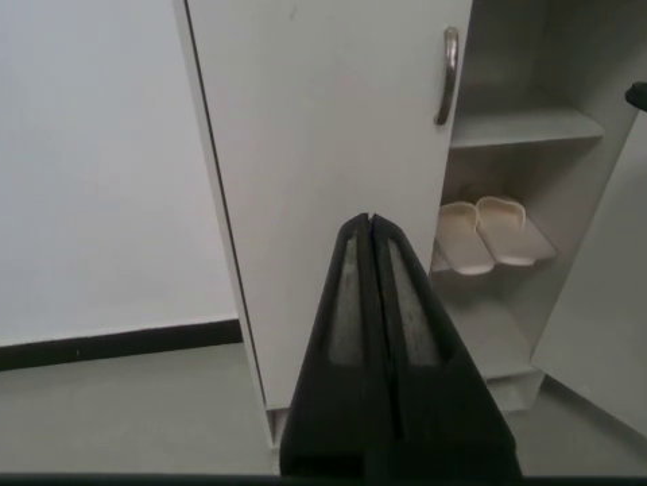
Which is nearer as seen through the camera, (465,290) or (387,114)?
(387,114)

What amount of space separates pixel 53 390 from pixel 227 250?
0.72 m

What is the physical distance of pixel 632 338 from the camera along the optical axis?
637mm

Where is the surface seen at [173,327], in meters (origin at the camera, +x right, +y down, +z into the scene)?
(-0.330, 0.185, 0.979)

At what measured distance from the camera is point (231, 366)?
98.7cm

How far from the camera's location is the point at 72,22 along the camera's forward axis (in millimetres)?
612

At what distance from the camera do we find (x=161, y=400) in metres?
0.93

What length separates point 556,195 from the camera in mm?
711

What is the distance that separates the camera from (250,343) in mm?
612

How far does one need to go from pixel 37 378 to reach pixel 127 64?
72.5cm

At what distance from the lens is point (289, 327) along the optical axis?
611 mm

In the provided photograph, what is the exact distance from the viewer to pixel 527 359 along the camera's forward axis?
824 mm

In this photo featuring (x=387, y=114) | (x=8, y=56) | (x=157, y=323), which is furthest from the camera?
(x=157, y=323)

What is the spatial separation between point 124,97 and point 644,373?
2.914 ft

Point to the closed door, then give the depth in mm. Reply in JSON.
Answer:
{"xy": [322, 149], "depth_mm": 453}

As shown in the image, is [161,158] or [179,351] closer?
[161,158]

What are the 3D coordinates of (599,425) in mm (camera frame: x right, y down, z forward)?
(560, 371, 875)

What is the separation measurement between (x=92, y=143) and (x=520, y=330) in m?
0.84
